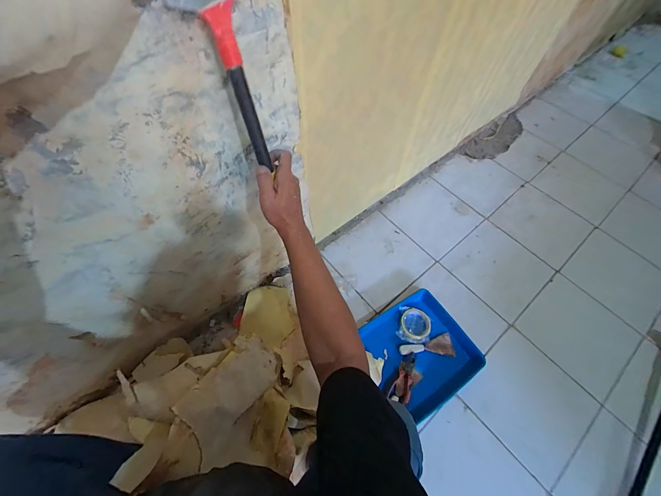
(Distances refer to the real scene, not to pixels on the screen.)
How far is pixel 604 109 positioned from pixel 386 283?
65.90 inches

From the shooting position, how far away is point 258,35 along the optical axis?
41.8 cm

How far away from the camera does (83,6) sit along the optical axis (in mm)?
247

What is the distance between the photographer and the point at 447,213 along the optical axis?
121.5cm

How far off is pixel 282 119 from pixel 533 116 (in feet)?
5.404

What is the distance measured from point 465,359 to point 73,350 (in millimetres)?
977

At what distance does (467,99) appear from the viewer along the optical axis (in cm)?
108.6

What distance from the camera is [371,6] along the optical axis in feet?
1.655

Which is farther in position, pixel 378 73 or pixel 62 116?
pixel 378 73

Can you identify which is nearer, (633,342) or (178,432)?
(178,432)

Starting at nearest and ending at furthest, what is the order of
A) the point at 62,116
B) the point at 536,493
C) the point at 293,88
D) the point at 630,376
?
the point at 62,116, the point at 293,88, the point at 536,493, the point at 630,376

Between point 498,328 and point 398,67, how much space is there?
2.676 feet

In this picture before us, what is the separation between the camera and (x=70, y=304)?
0.521m

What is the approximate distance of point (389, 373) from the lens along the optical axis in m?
0.874

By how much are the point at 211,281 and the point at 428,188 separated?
3.069 ft

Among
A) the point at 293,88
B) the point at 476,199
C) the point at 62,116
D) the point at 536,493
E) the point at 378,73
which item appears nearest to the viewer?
the point at 62,116

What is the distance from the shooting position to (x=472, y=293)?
3.339 feet

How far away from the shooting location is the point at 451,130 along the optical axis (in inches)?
46.33

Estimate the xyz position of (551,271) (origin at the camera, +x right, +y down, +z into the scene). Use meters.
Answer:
(0.812, 0.086, 1.095)

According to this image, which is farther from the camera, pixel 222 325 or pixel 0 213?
pixel 222 325

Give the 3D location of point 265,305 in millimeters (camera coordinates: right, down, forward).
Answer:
(-212, 189, 975)

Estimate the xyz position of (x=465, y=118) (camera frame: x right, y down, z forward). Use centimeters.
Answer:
(55.0, -52.6, 120.9)

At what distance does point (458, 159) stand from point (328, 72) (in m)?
1.031
